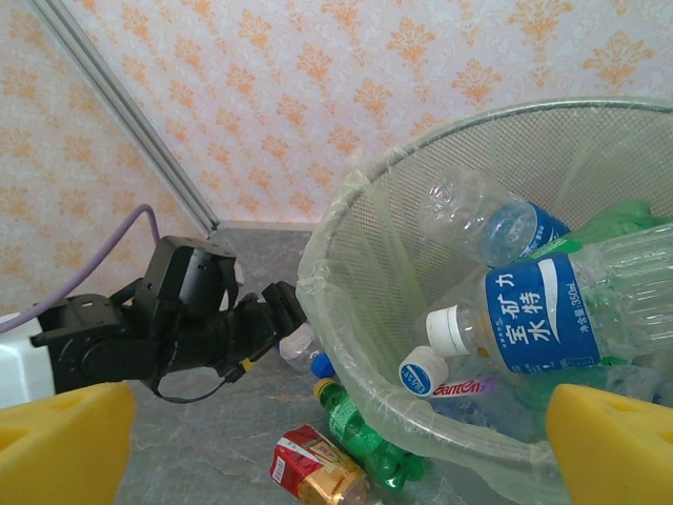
Which of the green bottle at pixel column 391, row 465 and the blue label at pixel column 543, row 331 is the more distant one from the gripper's fingertips? Answer: the green bottle
Left or right in the image: which way should the bin at pixel column 578, row 157 be moved to line up with the gripper? Answer: left
Look at the bin at pixel column 578, row 157: is the small bottle at pixel column 470, row 215 to its left or its right in the photo? Answer: left
If the robot picked up the bin at pixel column 578, row 157 and carried it over to the green bottle at pixel column 391, row 465, would it move up or down in the image? Answer: down
